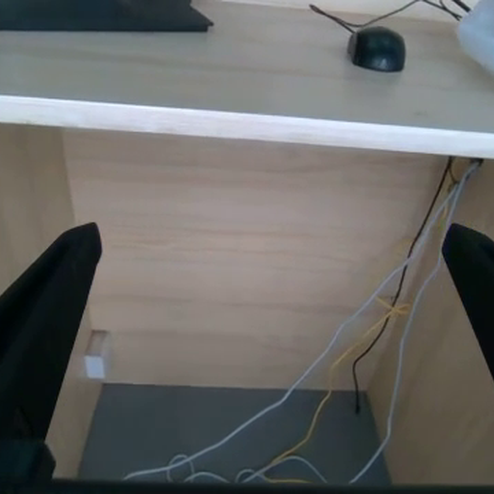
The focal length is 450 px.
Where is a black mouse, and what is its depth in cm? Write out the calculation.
Position in the image: (375, 48)
Endpoints: (348, 42), (405, 53)
Apparent size = √((405 - 348)² + (53 - 42)²) = 58 px
Real size ≈ 5.6 cm
Depth = focal length · real size / apparent size = 450 · 5.6 / 58 = 43.4 cm
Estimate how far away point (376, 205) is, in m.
0.888
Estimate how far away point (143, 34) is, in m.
0.463
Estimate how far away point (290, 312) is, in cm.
106.4
